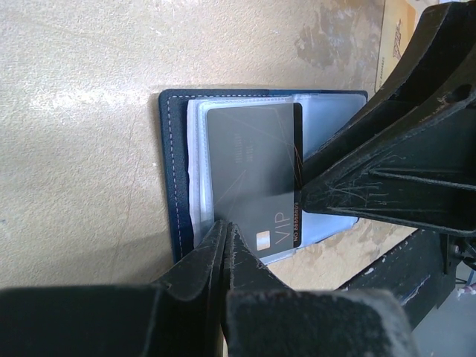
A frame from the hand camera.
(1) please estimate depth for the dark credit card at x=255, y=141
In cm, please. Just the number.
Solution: 15.0
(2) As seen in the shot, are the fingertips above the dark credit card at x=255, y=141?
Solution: no
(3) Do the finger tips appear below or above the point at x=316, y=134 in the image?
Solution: below
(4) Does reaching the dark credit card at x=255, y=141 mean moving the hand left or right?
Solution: right
